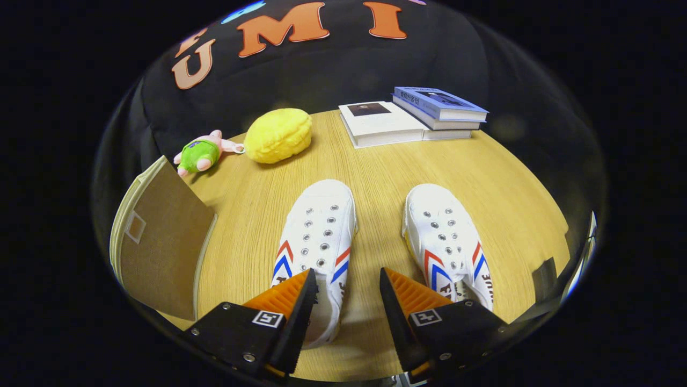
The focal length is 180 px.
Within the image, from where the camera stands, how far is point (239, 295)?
0.556 feet

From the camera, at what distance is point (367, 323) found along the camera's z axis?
0.142 metres

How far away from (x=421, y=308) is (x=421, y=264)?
7.8cm

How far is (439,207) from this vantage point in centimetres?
18.6

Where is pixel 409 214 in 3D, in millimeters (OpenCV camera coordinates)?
(69, 18, 192)

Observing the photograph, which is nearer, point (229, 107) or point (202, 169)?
point (202, 169)

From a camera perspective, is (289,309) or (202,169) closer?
(289,309)

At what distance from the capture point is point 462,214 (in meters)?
0.173

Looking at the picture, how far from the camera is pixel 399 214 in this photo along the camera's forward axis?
0.777ft

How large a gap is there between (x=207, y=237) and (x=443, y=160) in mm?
475

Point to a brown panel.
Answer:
[161, 242]

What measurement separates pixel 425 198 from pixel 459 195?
9.6 cm

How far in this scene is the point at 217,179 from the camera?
0.357 metres

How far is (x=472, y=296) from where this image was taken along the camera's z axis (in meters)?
0.113

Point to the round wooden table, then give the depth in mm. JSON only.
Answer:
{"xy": [375, 166], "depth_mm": 311}

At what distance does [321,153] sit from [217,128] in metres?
0.624

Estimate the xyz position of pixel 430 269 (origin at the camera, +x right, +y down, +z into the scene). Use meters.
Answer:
(0.075, 0.072, 0.137)

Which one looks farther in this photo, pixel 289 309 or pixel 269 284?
pixel 269 284

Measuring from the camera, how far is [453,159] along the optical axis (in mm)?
305
